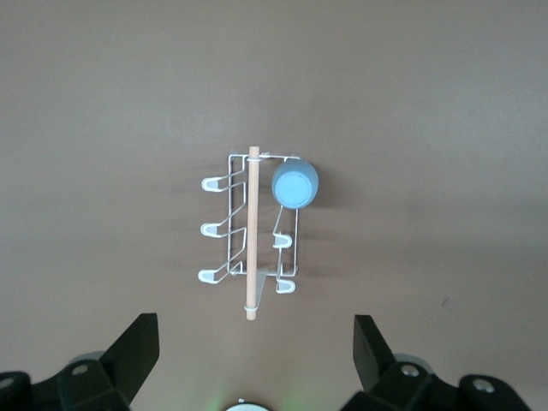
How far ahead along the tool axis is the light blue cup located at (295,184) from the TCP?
About 30.5 cm

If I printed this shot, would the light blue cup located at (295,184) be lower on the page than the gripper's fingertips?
No

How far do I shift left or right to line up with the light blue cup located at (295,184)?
Right by 3.6 cm

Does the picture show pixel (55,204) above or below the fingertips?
Above

